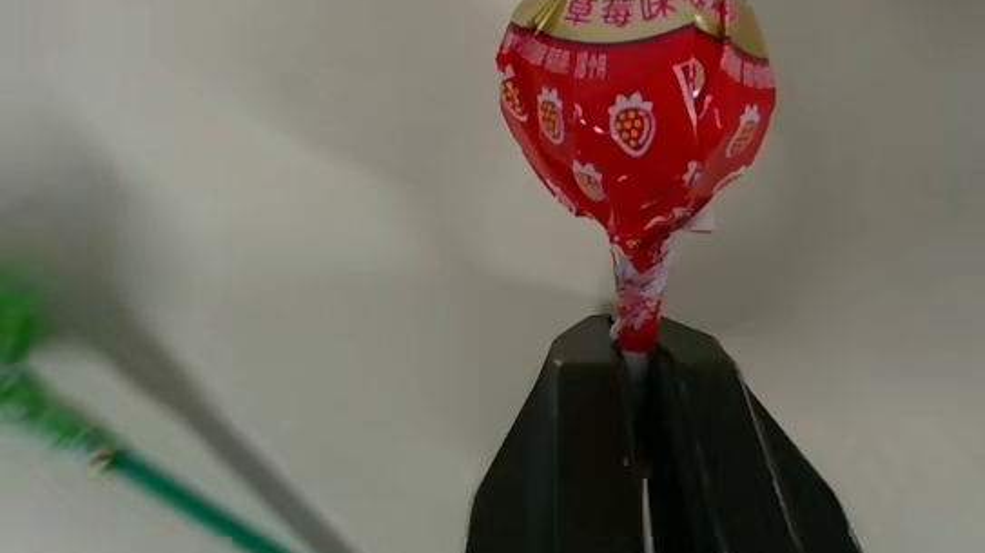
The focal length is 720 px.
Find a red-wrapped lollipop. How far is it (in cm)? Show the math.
Location: (635, 93)
Edges: (550, 190), (772, 74)
Apparent span = √((772 − 550)² + (190 − 74)²) = 250 px
Physical span ≈ 2.7 cm
Depth = focal length × physical span / apparent span = 720 × 2.7 / 250 = 7.8 cm
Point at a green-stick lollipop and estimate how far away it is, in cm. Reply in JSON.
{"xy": [184, 501], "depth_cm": 12.2}
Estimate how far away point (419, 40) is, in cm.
10.0
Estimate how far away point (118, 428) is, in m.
0.12
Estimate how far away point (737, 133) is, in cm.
7.5
